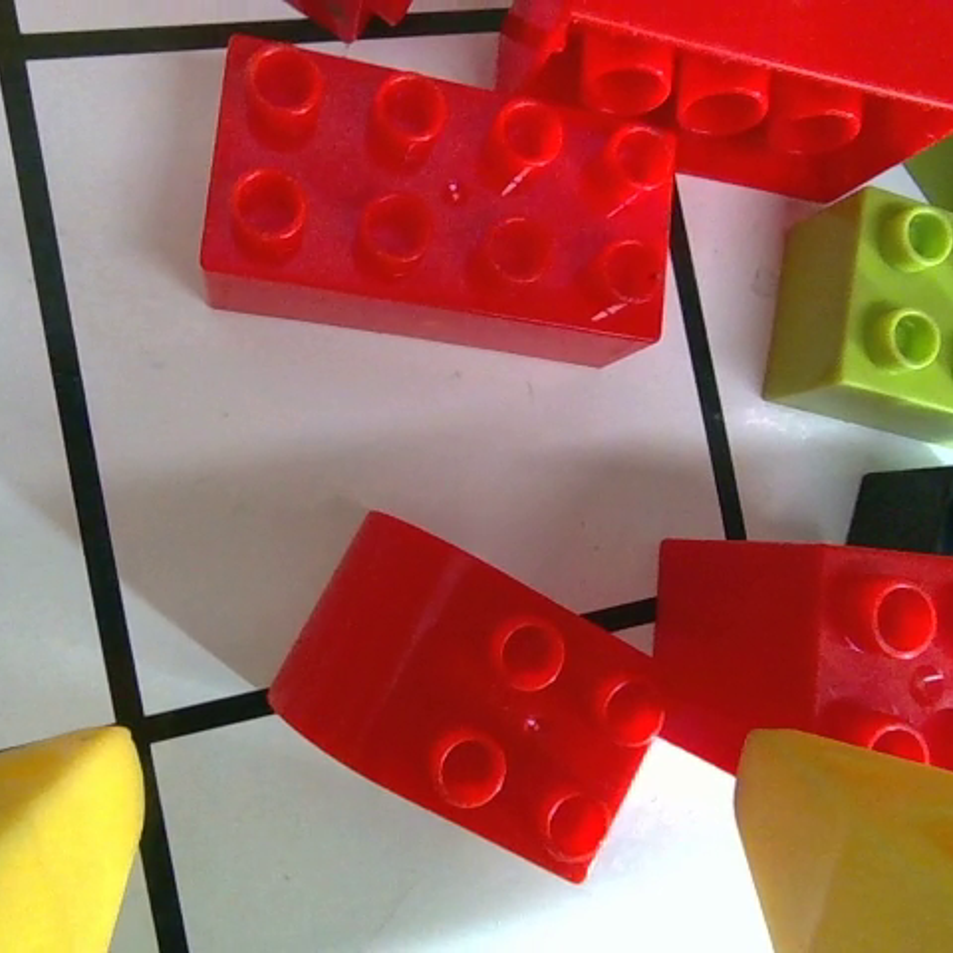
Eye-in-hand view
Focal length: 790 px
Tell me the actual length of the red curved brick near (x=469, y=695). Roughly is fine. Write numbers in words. Two inches.
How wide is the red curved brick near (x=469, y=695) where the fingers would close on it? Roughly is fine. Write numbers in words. One inch.
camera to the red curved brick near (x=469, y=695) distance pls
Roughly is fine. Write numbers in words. Four inches.
